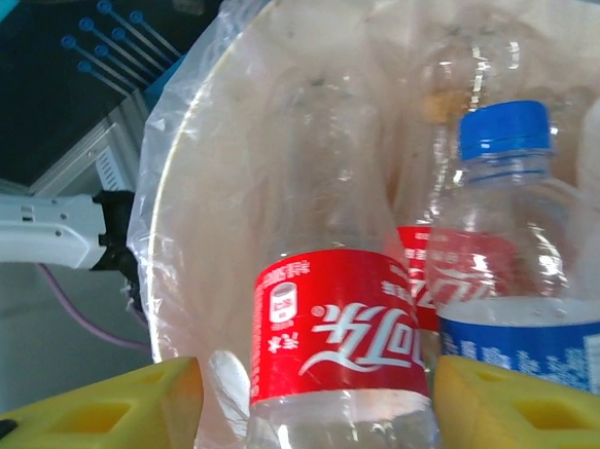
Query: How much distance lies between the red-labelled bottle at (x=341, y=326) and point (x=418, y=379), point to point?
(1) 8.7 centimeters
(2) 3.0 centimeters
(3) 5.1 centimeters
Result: 2
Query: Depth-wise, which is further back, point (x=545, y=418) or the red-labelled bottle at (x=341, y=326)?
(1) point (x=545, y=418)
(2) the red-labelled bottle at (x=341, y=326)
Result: 2
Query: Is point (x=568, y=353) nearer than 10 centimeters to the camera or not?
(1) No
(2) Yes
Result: 1
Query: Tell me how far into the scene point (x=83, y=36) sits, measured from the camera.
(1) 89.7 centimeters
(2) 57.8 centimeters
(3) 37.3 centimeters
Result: 2
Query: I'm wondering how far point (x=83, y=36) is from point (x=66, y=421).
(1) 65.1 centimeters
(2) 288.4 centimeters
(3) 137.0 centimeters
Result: 1
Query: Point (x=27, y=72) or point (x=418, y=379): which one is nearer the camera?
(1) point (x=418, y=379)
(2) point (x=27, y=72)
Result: 1
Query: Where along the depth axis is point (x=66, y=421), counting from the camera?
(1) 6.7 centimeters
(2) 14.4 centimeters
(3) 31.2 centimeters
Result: 1
